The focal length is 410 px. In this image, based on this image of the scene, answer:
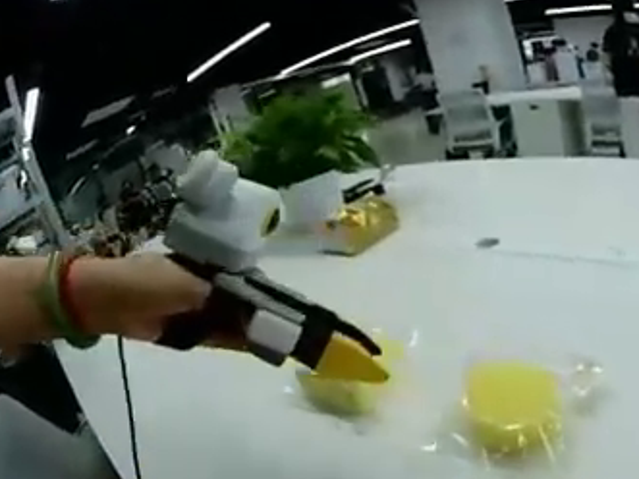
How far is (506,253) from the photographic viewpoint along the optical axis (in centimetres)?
56.1

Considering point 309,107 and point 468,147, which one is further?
point 468,147

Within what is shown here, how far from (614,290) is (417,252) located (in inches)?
13.25

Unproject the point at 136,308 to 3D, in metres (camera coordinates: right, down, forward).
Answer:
(-0.129, 0.042, 0.263)

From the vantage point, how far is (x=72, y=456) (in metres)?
0.390

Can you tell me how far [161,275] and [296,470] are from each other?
0.682 ft

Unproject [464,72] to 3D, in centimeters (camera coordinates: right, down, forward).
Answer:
(187.7, -239.7, 507.7)

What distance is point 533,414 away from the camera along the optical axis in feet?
0.809

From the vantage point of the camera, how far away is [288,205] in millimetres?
946

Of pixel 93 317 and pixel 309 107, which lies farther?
pixel 309 107

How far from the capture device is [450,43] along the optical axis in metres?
5.013

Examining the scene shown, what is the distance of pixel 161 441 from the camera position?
0.424 meters

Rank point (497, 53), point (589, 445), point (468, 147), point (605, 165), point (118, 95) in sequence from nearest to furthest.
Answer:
point (589, 445), point (605, 165), point (468, 147), point (497, 53), point (118, 95)

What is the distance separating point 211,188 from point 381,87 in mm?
5847

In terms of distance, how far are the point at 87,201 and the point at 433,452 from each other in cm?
624.8

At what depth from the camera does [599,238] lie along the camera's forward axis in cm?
51.1

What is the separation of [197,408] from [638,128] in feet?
9.613

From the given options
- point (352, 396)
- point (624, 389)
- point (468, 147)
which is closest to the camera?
point (624, 389)

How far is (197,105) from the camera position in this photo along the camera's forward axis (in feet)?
19.026

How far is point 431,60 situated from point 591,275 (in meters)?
5.538

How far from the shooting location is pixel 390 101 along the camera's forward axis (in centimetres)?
563.5

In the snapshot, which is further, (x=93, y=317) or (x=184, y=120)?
(x=184, y=120)

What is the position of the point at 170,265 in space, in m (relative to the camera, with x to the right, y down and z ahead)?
(-0.104, 0.015, 0.271)
